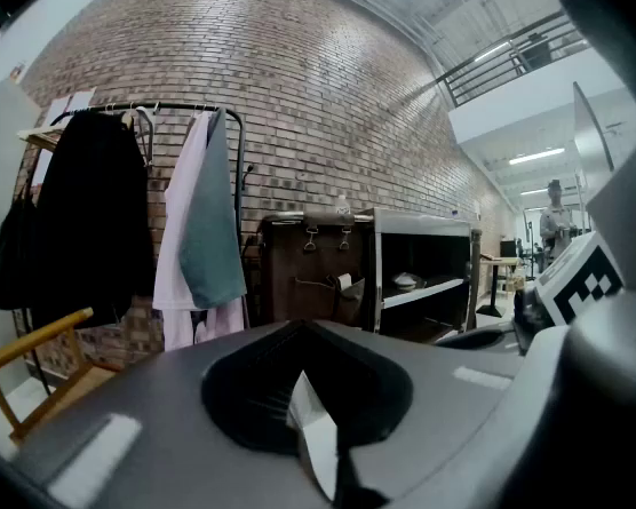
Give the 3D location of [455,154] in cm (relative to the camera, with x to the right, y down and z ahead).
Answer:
(203.5, -138.0, 191.8)

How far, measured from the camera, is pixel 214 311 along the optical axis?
0.417 metres

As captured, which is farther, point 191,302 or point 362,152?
point 362,152

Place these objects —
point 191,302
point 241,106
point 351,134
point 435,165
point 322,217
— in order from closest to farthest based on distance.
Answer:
point 191,302
point 322,217
point 241,106
point 351,134
point 435,165

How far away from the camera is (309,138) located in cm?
88.4

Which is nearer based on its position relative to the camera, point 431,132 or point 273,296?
point 273,296

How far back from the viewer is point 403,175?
50.37 inches

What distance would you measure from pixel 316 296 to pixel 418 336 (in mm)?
767

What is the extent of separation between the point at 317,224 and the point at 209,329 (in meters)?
0.413

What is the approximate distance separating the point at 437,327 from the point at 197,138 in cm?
137.0

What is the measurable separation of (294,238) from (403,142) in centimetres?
153.3

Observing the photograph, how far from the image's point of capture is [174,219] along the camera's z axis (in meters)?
0.278

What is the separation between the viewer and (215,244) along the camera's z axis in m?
0.316

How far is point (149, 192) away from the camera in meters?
0.541

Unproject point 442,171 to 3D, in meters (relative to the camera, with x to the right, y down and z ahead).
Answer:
(1.456, -0.928, 1.646)

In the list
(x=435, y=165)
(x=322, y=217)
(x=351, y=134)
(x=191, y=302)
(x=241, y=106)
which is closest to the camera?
(x=191, y=302)

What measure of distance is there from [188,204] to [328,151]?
911mm

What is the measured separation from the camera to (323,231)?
1.505 ft

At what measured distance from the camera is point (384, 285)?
76.2cm

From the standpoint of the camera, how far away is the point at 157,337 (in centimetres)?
57.5

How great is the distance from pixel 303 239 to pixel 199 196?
0.267 meters

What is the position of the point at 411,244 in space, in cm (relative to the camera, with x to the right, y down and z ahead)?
(68.1, -6.6, 119.2)

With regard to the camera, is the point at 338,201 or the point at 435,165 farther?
the point at 435,165
